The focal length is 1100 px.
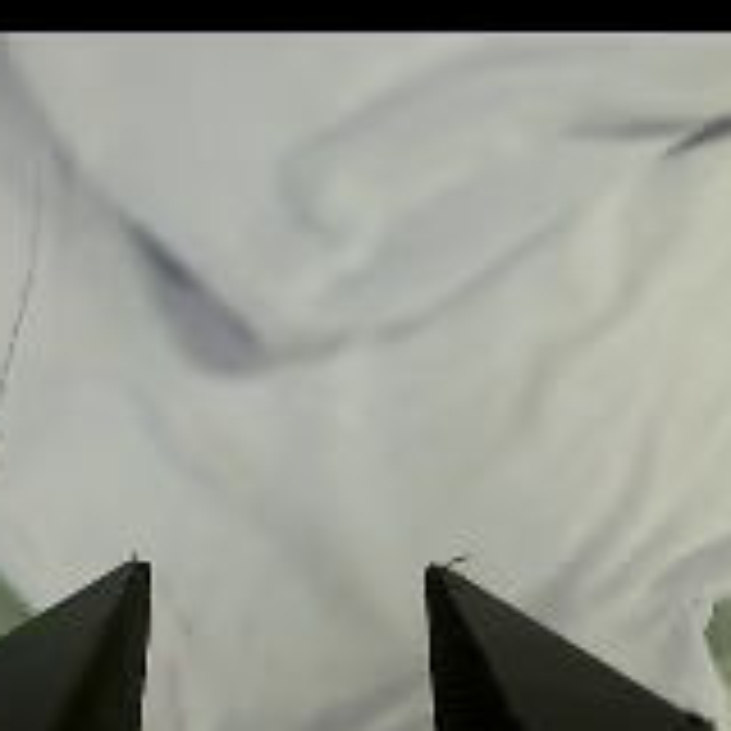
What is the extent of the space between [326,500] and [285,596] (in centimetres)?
3.2

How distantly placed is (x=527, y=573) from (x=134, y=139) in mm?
214

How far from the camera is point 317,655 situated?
330 millimetres

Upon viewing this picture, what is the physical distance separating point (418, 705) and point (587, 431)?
0.11 m

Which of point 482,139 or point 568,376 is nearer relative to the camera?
point 482,139

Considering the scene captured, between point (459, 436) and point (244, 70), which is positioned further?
point (459, 436)

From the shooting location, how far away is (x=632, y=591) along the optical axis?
0.42 metres

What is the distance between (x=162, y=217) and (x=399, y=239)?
0.215ft

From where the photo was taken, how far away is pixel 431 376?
30.3 cm

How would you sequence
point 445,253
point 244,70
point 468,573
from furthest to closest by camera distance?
1. point 468,573
2. point 445,253
3. point 244,70

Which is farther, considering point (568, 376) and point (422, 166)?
point (568, 376)

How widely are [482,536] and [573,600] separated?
0.07m

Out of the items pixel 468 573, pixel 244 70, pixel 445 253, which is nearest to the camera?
pixel 244 70

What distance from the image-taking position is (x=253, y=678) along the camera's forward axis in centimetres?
31.8

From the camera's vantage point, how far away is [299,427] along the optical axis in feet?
0.93

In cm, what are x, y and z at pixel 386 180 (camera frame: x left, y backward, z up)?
(-0.5, -26.5, 4.4)

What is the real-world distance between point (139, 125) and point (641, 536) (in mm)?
256

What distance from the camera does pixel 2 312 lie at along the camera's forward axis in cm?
22.5

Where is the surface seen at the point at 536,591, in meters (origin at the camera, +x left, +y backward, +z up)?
(-0.059, -0.380, -0.078)

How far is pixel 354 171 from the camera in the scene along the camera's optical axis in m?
0.26

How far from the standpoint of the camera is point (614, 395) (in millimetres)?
354

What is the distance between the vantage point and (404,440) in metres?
0.31

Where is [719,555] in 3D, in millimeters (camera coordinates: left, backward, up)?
(-140, -440, -75)
